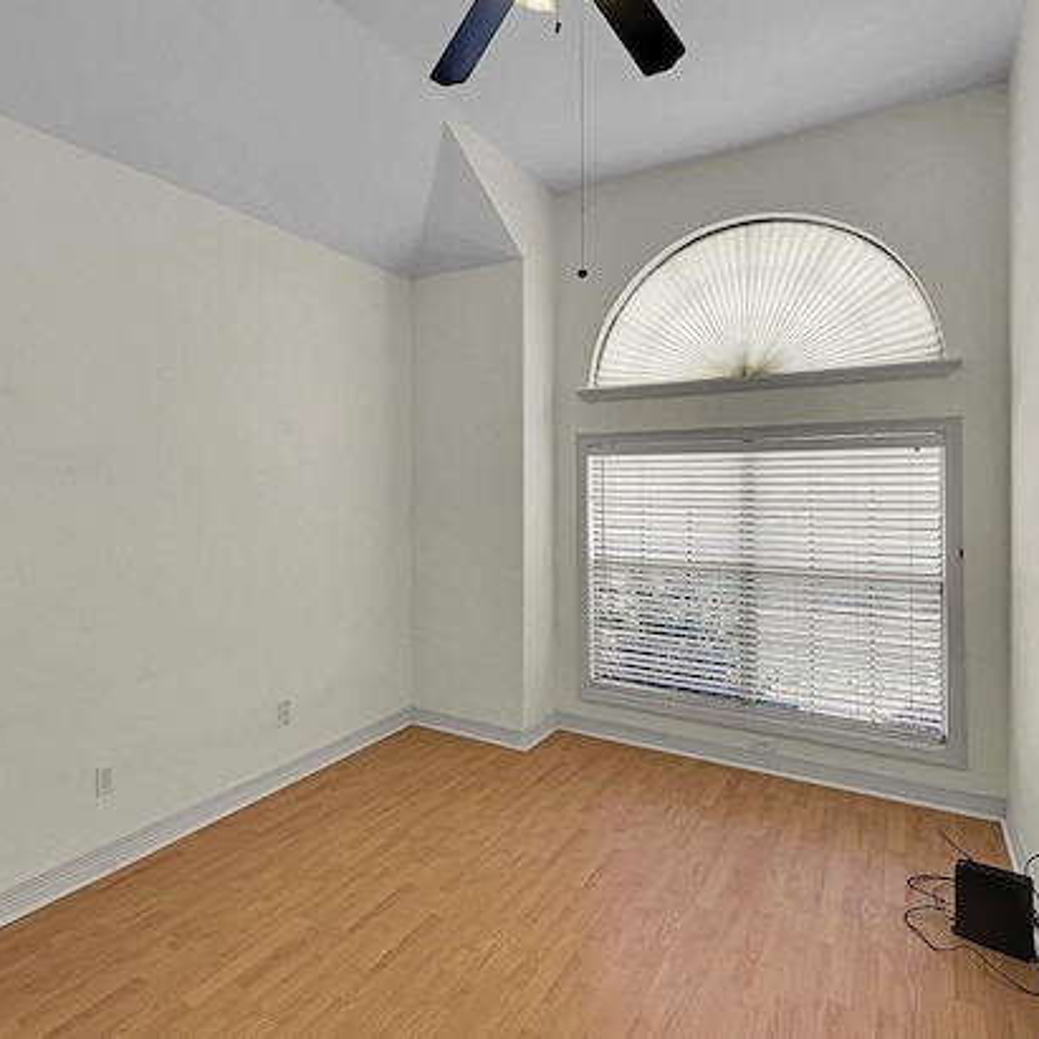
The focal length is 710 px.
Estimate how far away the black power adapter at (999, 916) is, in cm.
227.7
